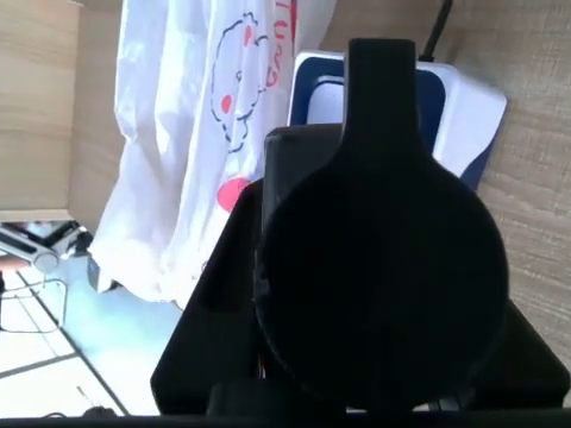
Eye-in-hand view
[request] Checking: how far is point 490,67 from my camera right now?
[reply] Maybe 19.9 centimeters.
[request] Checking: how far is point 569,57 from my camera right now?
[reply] Maybe 17.6 centimeters.
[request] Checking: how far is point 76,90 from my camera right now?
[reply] Maybe 61.6 centimeters.
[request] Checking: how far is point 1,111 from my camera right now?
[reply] Maybe 56.2 centimeters.
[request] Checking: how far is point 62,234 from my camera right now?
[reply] Maybe 180.9 centimeters.
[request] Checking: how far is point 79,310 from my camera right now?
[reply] Maybe 276.1 centimeters.
